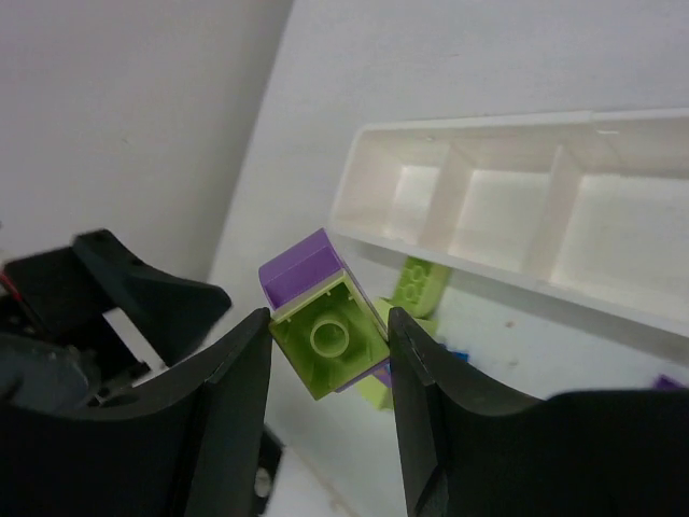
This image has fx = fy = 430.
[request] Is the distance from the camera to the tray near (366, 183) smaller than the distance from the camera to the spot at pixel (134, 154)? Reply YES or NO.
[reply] YES
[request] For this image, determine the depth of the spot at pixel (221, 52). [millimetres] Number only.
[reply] 708
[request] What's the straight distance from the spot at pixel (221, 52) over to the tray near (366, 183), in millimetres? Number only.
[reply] 486
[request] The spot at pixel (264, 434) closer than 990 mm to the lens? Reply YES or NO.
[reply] YES
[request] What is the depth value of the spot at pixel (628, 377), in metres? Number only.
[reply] 0.235
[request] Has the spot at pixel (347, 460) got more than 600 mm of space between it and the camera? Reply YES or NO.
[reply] NO
